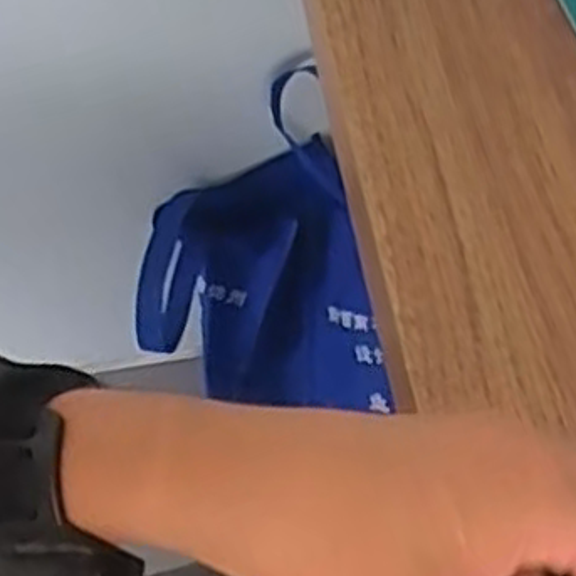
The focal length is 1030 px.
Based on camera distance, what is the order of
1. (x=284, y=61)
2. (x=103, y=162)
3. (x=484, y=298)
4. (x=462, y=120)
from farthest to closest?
(x=103, y=162), (x=284, y=61), (x=462, y=120), (x=484, y=298)

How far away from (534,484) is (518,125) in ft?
0.68

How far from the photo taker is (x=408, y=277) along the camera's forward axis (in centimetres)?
37.7

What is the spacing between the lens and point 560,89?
1.439 feet

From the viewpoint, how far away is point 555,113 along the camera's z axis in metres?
0.43

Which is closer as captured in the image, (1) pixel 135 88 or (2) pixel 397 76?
(2) pixel 397 76

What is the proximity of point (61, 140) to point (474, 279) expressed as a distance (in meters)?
0.56

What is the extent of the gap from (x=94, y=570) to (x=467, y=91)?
25.4cm

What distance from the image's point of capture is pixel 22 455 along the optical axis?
0.889ft

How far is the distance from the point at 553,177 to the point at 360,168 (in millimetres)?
78

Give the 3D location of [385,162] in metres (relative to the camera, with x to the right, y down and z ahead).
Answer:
(0.039, -0.051, 0.412)

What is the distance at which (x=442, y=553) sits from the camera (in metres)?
0.25

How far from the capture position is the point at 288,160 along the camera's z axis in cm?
88.7

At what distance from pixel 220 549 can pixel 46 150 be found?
66.1cm

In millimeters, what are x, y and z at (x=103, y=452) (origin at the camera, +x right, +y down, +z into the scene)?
(-47, 42, 264)

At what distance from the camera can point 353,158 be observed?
1.364 ft

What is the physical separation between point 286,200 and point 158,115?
0.14m

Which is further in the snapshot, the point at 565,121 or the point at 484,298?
the point at 565,121

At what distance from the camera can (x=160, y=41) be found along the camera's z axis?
795mm

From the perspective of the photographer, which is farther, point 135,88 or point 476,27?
point 135,88

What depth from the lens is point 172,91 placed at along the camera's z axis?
821 millimetres

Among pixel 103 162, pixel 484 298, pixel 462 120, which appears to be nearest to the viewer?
pixel 484 298

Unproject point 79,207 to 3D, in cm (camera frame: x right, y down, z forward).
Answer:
(-18.2, -7.1, 90.9)
